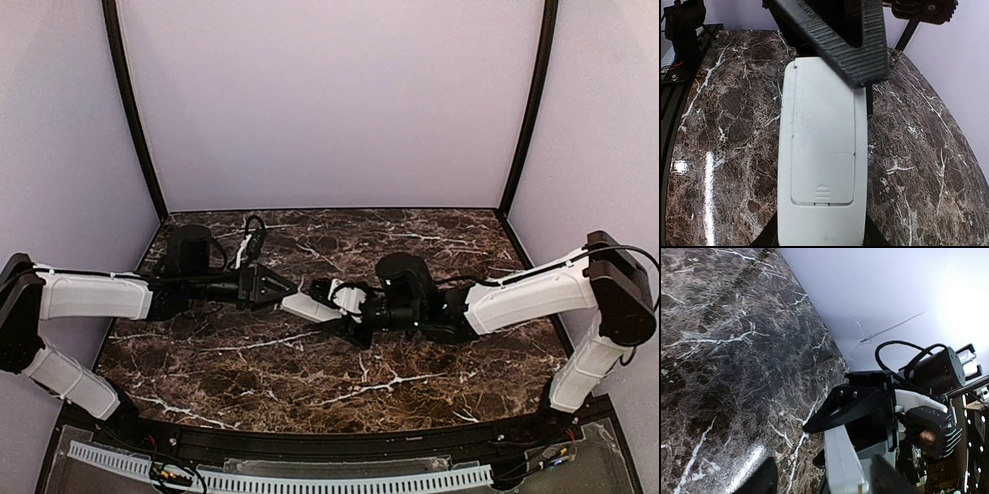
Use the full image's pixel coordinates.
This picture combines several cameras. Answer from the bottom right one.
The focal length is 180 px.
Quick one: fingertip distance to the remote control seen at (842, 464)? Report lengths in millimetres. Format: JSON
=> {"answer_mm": 12}
